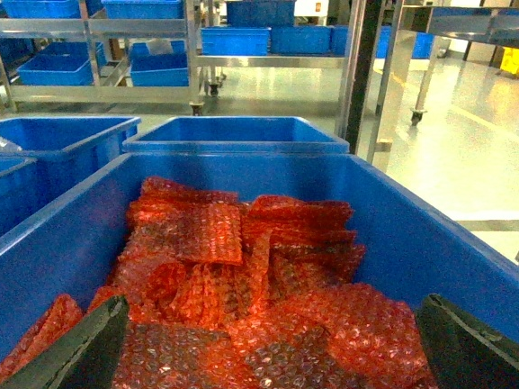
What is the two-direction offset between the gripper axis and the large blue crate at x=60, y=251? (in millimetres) Left by 163 mm / down by 106 mm.
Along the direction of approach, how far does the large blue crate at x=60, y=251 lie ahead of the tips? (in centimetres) 17.8 cm.
